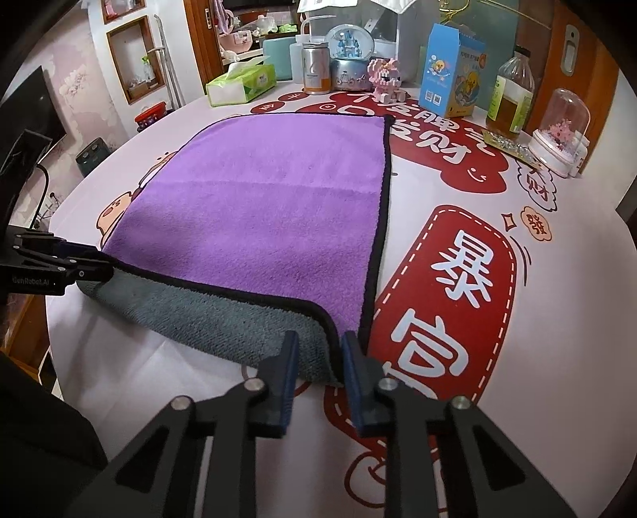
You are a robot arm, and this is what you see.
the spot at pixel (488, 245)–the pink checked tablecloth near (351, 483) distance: Not in the image
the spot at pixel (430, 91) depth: 12.0 in
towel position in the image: (258, 207)
